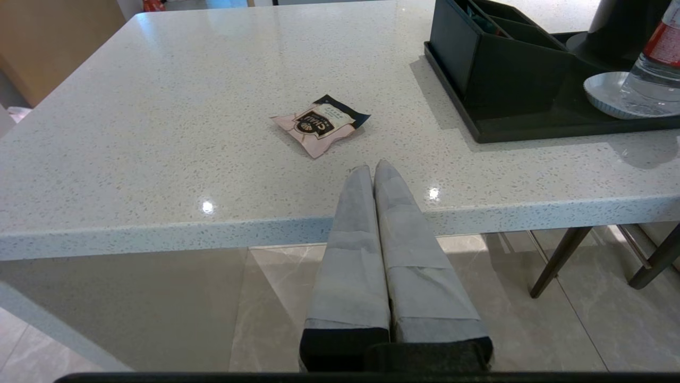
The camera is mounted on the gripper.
Which is nearer to the camera, would you say: the spot at [634, 179] or the spot at [453, 248]?
=> spot at [634, 179]
In the actual world, the spot at [259, 272] is how far from the spot at [571, 44] (m)? Digits only.
=> 1.132
Given 0.7 meters, is the spot at [95, 132] nearer the camera than that?
=> Yes.
i need the depth for the spot at [384, 108]
(in m) Digits only.
=> 0.431
